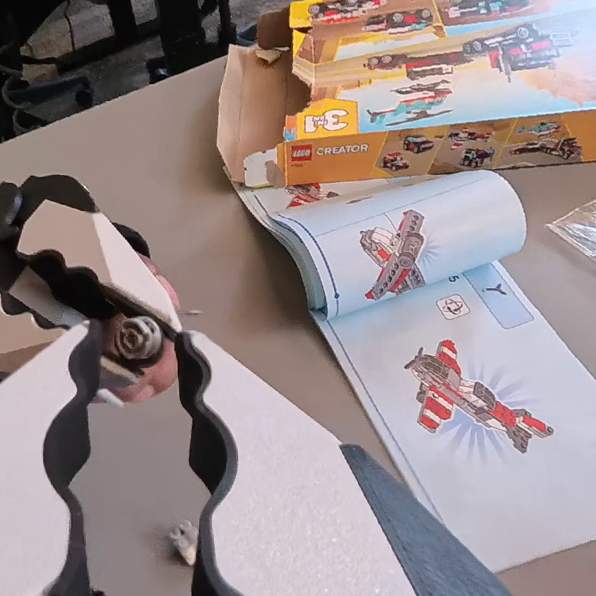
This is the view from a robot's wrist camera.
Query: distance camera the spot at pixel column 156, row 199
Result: 508mm.
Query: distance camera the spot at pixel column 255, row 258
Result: 461mm.
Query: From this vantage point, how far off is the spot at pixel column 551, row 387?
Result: 389mm.
